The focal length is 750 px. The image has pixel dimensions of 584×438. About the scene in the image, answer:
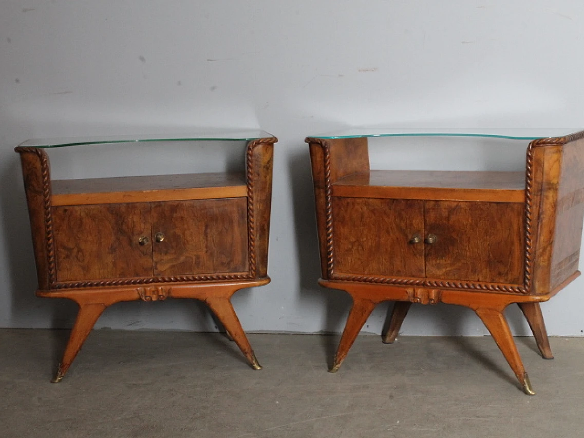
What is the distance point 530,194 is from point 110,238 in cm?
133

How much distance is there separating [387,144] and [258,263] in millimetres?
689

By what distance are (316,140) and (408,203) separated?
0.35 meters

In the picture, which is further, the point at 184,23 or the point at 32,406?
the point at 184,23

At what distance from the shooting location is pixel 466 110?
2709mm

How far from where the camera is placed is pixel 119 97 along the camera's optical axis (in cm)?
290

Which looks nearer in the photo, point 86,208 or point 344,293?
point 86,208

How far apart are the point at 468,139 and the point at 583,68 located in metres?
0.45

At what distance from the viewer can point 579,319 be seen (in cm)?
281

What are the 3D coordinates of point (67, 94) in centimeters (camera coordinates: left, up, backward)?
(88, 49, -293)

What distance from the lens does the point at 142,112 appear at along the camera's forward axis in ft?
9.51

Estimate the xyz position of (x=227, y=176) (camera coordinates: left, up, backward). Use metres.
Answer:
(0.24, 0.15, -2.74)

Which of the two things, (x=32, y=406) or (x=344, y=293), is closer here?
(x=32, y=406)

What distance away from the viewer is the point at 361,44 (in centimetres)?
274

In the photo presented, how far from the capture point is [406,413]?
7.24 feet

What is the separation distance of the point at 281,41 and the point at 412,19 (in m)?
0.48

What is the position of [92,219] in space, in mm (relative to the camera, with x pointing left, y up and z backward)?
(654, 0, -2440)

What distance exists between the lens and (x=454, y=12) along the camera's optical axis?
265 cm

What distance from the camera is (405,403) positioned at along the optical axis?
2.28 metres

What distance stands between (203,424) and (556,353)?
130 cm

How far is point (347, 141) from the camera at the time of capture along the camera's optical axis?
2620mm
